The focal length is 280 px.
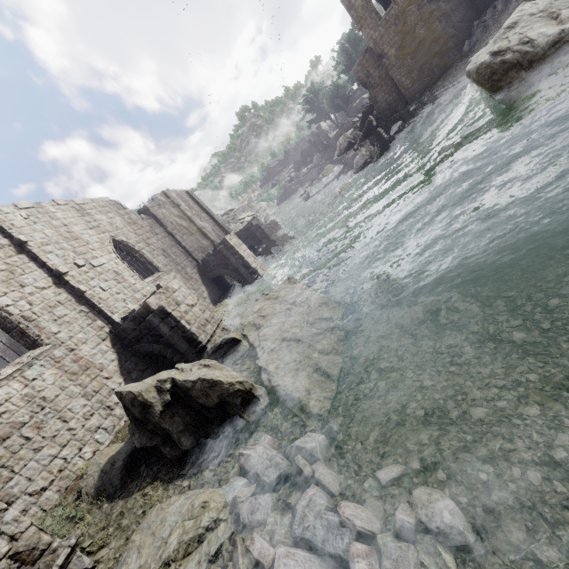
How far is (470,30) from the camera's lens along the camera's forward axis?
22703 mm

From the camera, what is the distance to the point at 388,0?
27.3 meters

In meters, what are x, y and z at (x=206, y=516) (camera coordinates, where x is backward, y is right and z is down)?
(-5.02, -1.37, 4.09)

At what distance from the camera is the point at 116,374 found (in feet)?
36.7

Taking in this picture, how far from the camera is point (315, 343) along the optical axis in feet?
26.2

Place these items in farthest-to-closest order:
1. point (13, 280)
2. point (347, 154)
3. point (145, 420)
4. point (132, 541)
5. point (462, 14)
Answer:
1. point (347, 154)
2. point (462, 14)
3. point (13, 280)
4. point (145, 420)
5. point (132, 541)

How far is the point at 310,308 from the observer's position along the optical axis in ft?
31.4

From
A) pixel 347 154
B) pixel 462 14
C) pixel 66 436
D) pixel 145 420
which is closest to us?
pixel 145 420

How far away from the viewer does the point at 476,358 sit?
5160 millimetres

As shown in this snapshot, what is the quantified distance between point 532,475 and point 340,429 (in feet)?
9.56

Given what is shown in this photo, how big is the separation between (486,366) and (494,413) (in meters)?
0.93

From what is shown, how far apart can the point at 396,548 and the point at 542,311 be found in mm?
4593

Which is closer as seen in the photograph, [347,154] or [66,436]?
[66,436]

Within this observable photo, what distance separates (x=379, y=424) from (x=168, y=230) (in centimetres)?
1993

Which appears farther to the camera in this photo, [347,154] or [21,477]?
[347,154]

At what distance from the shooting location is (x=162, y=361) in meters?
12.9

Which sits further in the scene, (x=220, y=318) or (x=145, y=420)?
(x=220, y=318)

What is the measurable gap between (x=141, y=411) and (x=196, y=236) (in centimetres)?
1896

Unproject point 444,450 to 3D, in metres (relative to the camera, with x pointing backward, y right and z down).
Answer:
(-4.21, 2.36, 2.45)

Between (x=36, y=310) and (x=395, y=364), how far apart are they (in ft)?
40.1

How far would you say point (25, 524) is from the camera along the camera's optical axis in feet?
17.0

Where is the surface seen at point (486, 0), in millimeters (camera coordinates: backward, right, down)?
(-22219, 15796, -22184)

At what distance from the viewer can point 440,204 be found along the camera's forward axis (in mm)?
11797
